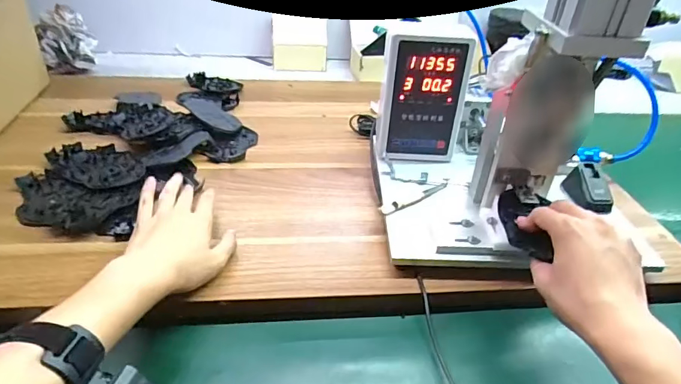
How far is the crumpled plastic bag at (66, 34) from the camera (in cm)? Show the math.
Endpoints: (64, 4), (64, 74)
True span ≈ 14.3 cm
Apparent span = 74 - 4 = 70 px
Focal length ≈ 450 px
Depth = focal length · true span / apparent span = 450 · 14.3 / 70 = 91.9 cm
